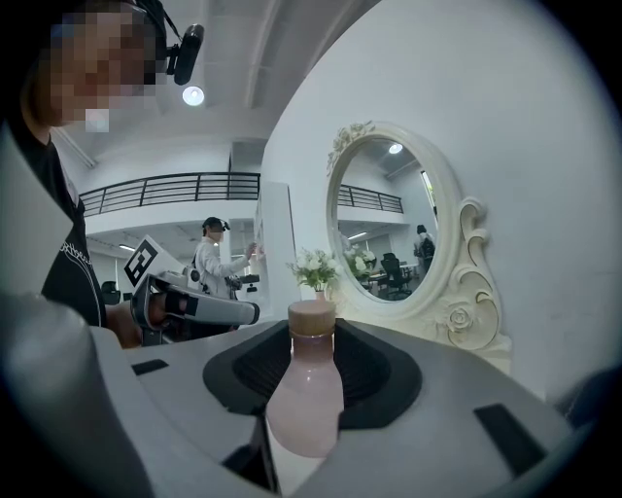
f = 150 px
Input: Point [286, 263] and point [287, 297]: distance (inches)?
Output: A straight line from point [286, 263] to point [287, 297] would be 11.1 inches long.
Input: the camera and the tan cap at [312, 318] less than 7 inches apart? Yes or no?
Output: yes
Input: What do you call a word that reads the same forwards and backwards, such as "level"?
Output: It is called a palindrome.
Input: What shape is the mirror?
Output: The mirror is oval.
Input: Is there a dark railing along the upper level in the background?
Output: Yes, a dark railing runs along the upper level.
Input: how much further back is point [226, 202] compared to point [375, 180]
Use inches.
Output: The extra depth of point [226, 202] over point [375, 180] is 107.8 inches.
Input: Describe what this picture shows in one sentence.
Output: A fisheye view shows a pinkish bottle with a tan cap held close to the camera, with an ornate mirror, white flowers and people in a bright white room behind it.
